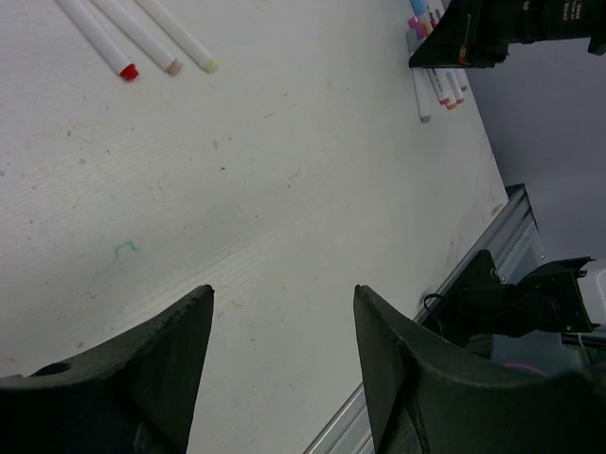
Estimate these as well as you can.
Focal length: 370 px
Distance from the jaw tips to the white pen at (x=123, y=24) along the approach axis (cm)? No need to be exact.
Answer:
20 cm
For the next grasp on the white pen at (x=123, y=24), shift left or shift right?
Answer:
left
